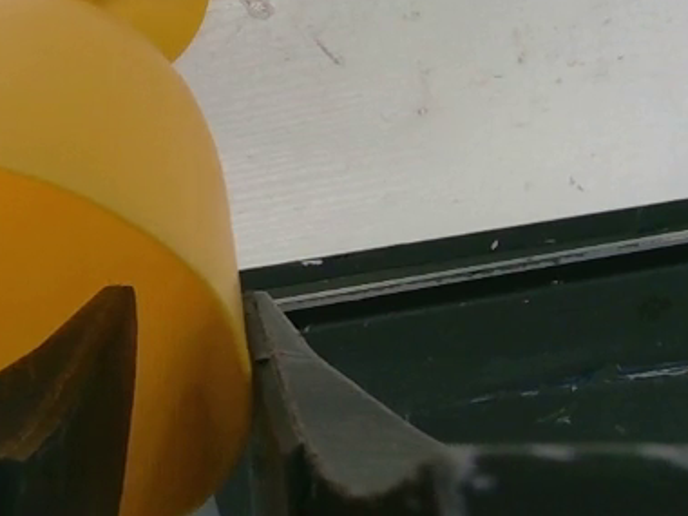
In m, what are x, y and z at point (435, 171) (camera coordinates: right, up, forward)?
(0.032, 0.032, 0.297)

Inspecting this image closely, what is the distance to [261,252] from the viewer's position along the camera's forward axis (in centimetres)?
30.7

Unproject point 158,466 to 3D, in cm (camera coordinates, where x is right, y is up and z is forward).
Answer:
(-3.3, -3.7, 13.7)

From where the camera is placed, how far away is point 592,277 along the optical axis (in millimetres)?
346

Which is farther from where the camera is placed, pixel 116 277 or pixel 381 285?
pixel 381 285

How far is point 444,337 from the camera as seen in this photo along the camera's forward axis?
13.84 inches

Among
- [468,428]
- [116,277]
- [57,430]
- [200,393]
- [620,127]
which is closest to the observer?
[57,430]

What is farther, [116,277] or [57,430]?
[116,277]

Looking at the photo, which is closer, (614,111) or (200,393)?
(200,393)

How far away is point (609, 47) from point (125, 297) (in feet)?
0.671

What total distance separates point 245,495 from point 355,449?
0.345 m

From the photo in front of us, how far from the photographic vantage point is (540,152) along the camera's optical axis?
0.300 m

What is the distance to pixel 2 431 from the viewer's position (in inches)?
3.01

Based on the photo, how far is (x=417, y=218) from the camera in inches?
12.17

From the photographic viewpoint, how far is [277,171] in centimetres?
28.4

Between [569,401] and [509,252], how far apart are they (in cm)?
9.9

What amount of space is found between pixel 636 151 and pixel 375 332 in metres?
0.123

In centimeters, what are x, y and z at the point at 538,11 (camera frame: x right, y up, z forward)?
(6.2, 8.0, 26.3)

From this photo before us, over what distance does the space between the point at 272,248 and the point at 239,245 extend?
0.013m

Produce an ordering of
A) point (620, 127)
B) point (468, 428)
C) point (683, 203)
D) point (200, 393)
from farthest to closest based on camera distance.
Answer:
point (468, 428) → point (683, 203) → point (620, 127) → point (200, 393)

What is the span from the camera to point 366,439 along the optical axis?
8.1 centimetres

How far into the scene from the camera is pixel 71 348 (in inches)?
4.10

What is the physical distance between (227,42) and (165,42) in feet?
0.066
